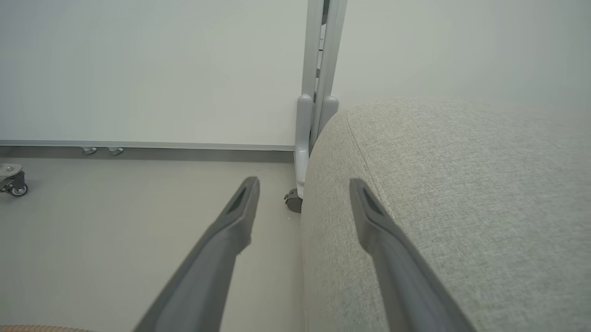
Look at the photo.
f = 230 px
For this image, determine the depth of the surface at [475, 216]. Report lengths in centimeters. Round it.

14 centimeters

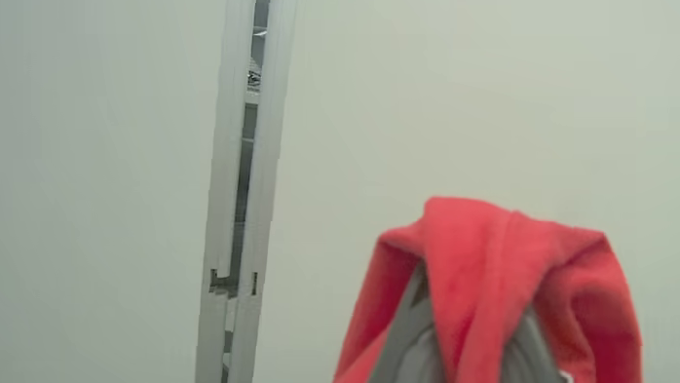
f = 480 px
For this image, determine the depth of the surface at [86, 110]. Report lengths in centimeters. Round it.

69 centimeters

